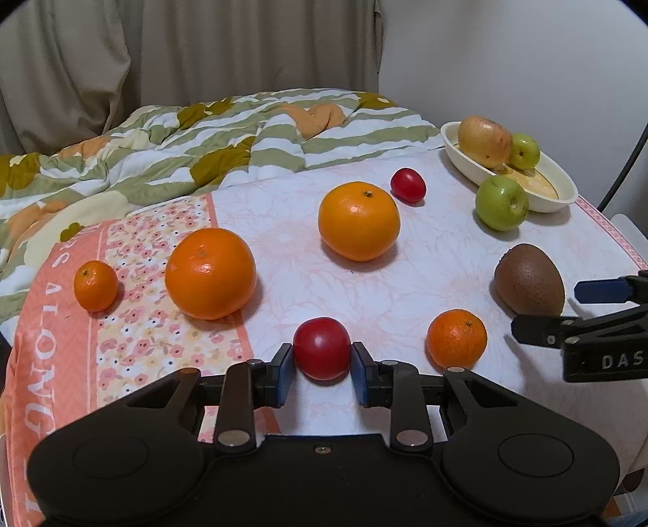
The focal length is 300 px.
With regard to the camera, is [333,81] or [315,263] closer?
[315,263]

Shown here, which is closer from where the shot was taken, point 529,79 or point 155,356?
point 155,356

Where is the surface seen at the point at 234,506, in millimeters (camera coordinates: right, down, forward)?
(-16, 40, 41)

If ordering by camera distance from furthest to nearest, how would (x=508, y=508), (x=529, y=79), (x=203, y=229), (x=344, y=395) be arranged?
(x=529, y=79) > (x=203, y=229) > (x=344, y=395) > (x=508, y=508)

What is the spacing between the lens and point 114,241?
0.227 metres

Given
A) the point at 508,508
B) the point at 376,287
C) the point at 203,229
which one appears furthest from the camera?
the point at 376,287

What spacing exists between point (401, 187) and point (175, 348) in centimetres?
22.7

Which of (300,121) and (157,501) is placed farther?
(300,121)

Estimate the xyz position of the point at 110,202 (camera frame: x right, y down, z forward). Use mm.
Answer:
(-462, -173, 522)

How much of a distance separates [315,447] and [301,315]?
0.425 feet

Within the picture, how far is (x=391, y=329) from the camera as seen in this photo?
0.184 metres

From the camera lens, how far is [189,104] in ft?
3.589

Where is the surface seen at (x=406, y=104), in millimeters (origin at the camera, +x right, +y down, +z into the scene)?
(369, -783, 1133)

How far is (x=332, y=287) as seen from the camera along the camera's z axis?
204mm

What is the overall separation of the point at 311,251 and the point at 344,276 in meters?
0.033

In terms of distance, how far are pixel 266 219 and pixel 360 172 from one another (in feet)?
0.395

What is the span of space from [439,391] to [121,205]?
67.9 cm

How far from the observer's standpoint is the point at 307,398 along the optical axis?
15.5cm

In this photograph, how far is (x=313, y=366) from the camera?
0.142 m

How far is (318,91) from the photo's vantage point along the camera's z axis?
3.583 feet

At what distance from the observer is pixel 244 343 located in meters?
0.174

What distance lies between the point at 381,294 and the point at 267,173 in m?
0.442

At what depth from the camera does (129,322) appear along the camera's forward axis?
177 mm
